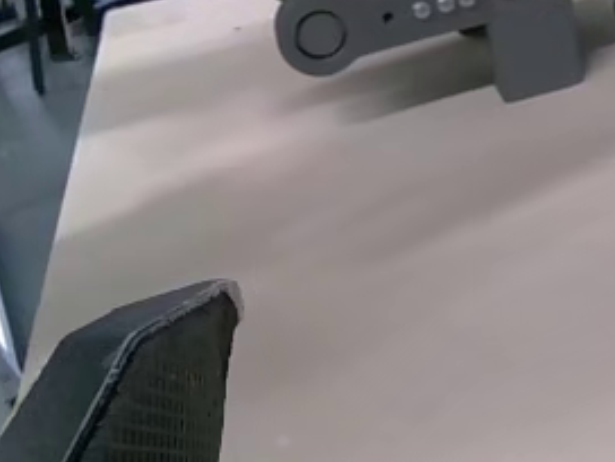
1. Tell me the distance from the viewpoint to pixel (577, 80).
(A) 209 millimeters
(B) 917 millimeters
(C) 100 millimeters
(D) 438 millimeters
(D) 438 millimeters
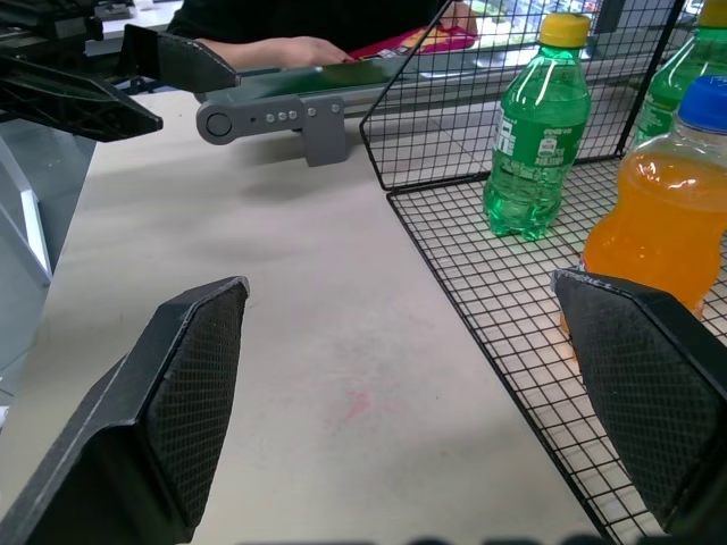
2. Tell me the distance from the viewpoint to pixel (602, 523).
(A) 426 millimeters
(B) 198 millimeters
(B) 198 millimeters
